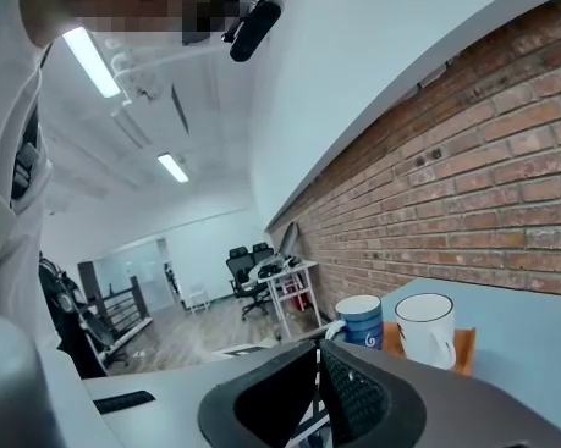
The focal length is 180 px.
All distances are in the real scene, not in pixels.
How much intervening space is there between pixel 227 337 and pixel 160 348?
4.459ft

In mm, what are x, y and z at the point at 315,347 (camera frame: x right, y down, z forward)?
(18, 69, 88)

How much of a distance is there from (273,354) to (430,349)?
20.5 cm

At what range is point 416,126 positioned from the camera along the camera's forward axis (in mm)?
498

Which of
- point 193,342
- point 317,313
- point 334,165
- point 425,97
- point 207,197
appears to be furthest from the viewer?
point 207,197

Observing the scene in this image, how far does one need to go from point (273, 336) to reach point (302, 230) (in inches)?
51.42

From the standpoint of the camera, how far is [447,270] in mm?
458

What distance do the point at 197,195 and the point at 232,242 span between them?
1435mm

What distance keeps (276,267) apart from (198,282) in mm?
3435

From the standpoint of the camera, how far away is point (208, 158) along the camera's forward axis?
3843mm

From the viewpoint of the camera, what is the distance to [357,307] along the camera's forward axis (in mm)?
251

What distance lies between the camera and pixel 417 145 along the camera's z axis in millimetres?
514

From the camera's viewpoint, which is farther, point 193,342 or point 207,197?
point 207,197

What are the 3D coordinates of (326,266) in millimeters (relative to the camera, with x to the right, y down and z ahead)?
(401, 371, 1542)

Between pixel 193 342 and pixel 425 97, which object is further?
pixel 193 342

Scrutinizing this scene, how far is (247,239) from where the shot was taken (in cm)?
459.0

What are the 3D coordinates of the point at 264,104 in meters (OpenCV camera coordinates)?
(-0.200, -1.255, 1.839)

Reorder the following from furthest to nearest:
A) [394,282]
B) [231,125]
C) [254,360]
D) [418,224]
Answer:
[231,125] → [394,282] → [418,224] → [254,360]

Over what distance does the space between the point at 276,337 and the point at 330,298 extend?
86.1 cm

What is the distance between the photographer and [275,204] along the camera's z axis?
237.6 cm

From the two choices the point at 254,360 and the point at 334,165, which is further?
the point at 334,165

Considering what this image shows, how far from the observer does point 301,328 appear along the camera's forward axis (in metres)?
1.89

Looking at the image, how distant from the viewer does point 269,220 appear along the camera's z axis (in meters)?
3.15
